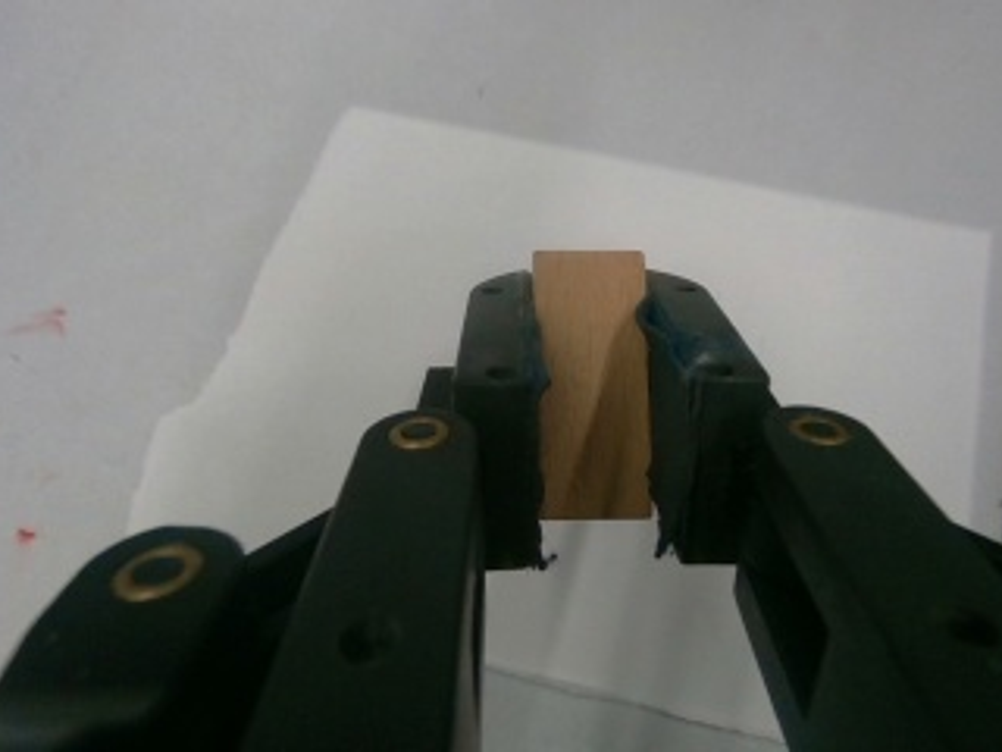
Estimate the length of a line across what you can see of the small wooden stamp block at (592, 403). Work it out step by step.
Actual span ≈ 3.9 cm
Edges: (589, 251), (595, 517)
Span in the image = √((595 - 589)² + (517 - 251)²) = 266 px
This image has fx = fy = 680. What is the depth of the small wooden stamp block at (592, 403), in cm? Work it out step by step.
Depth = focal length · actual span / span in the image = 680 · 3.9 / 266 = 10.0 cm
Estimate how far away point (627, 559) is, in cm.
12.9
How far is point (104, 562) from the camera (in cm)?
6.1
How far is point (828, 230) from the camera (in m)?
0.143
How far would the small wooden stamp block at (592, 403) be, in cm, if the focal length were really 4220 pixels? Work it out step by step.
Depth = focal length · actual span / span in the image = 4220 · 3.9 / 266 = 61.9 cm
